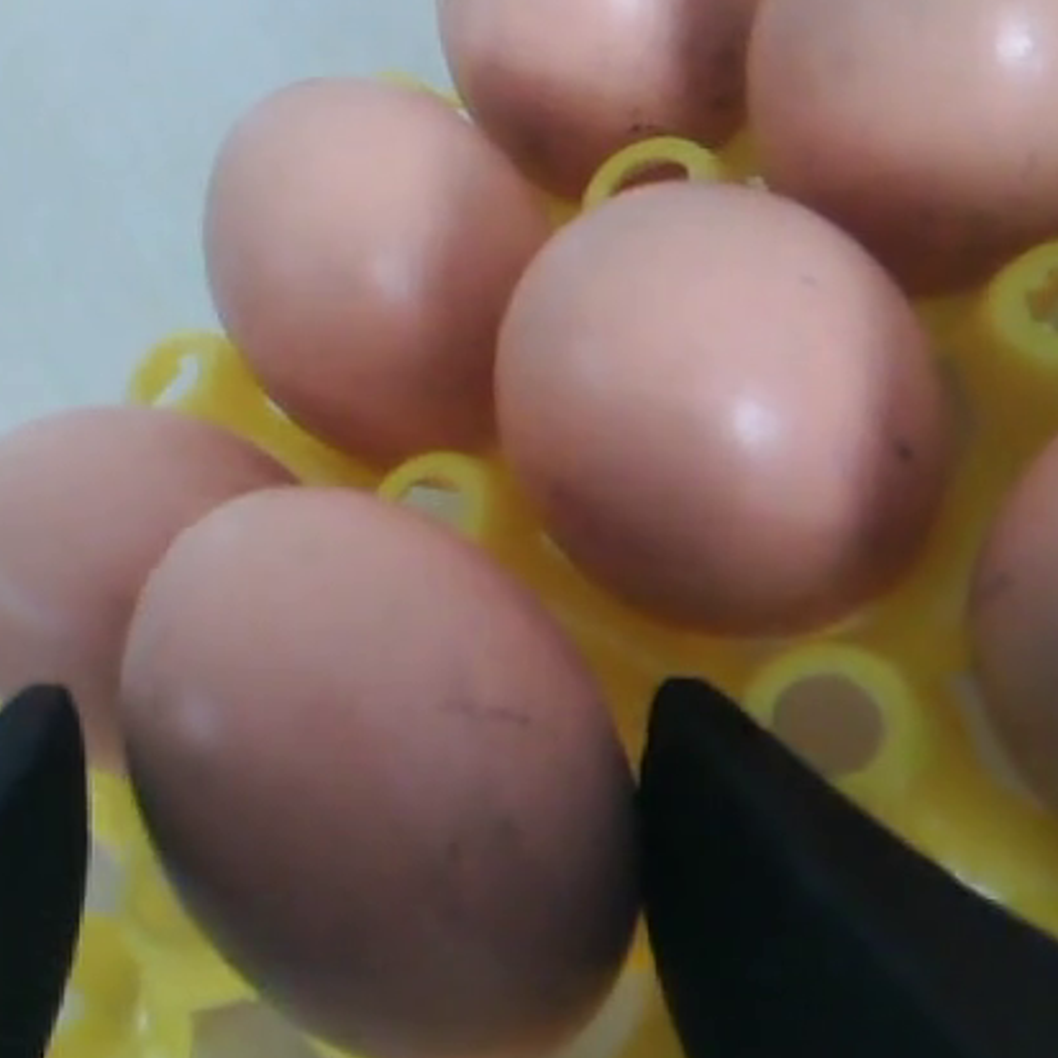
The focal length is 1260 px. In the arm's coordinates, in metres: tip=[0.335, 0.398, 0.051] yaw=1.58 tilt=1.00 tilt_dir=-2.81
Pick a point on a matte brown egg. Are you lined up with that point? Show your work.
Matte brown egg: pixel (67, 511)
Going straight down, the gripper lands at: (361, 768)
Error right in the picture ≈ -0.031 m
Error up in the picture ≈ 0.028 m
Picture right, in the arm's axes = (cos(yaw), sin(yaw)) = (cos(1.58), sin(1.58)) = (-0.009, 1.000)
Picture up, in the arm's axes = (-sin(yaw), cos(yaw)) = (-1.000, -0.009)
Move = error right × picture right + error up × picture up = -0.031 × (-0.009, 1.000) + 0.028 × (-1.000, -0.009) = (-0.028, -0.031) m
Goal = tip + move = (0.335, 0.398) + (-0.028, -0.031) = (0.307, 0.367) m
Distance to move = √((-0.028)² + (-0.031)²) = 0.042 m
Lined up (within 0.02 m)? 0.042 ≥ 0.02, so no
